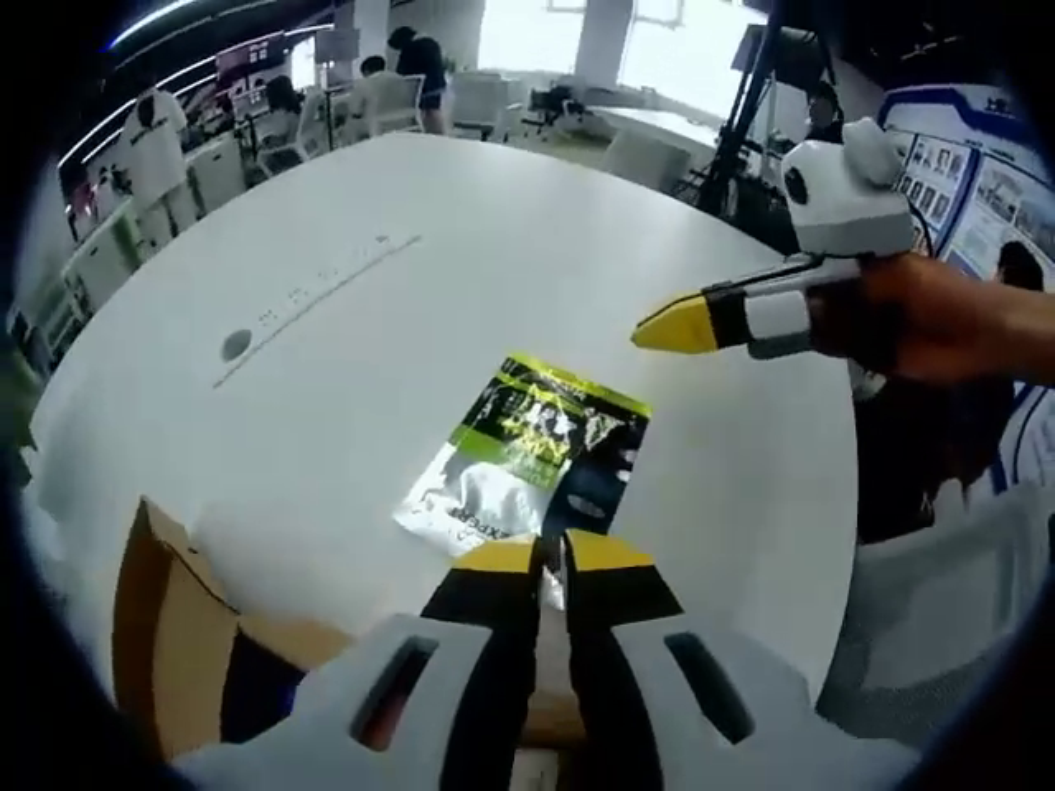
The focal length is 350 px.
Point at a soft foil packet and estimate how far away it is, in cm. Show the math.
Location: (539, 457)
Opposite edges: (450, 438), (616, 507)
Span in the image = √((616 − 450)² + (507 − 438)²) = 180 px
True span ≈ 11.8 cm
Depth = focal length × true span ÷ span in the image = 350 × 11.8 ÷ 180 = 22.9 cm
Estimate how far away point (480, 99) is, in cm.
248.3
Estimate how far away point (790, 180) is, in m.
0.13
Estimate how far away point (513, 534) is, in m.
0.19
